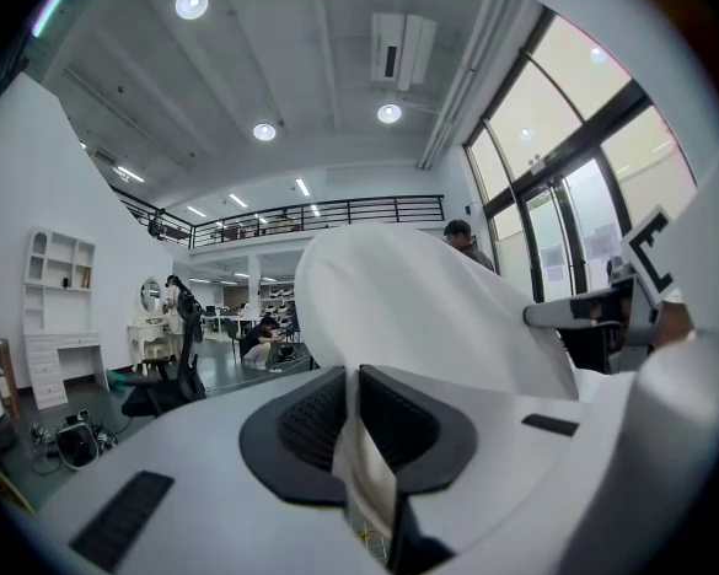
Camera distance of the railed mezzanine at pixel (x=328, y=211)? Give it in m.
Around 4.47 m.

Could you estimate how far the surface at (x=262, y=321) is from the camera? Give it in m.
Around 2.69 m.

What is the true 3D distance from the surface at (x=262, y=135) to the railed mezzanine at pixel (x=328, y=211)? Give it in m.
Around 2.37 m.

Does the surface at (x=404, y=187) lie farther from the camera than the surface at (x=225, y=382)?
Yes.

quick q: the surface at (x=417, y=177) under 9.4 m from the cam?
Yes.

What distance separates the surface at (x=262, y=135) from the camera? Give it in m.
Around 2.90 m.

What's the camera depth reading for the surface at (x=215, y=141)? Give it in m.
Around 3.27 m.

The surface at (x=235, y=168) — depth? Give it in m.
Around 4.02 m.

